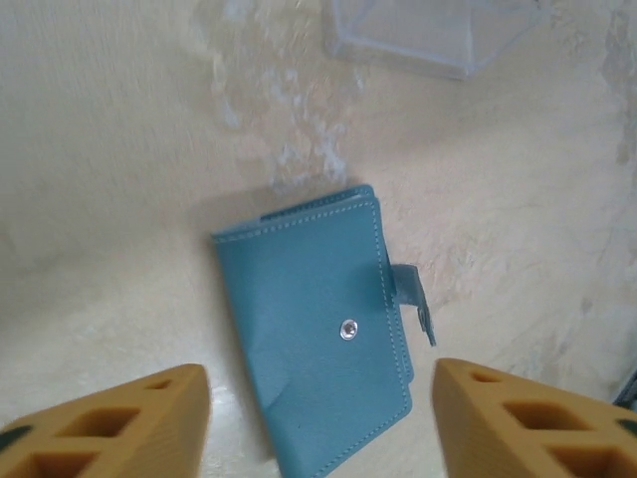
Given the point at (629, 199) and the card holder at pixel (314, 319), the farther one from the lens is the point at (629, 199).
Seen from the camera, the point at (279, 112) lies at a depth of 16 centimeters.
Looking at the point at (150, 286) and the point at (408, 154), what sits nearer the lens is the point at (150, 286).
Ranking the point at (541, 27) and the point at (400, 182) by depth, the farther comes out as the point at (541, 27).
The distance between the lens and the point at (471, 427) is 7 centimeters.
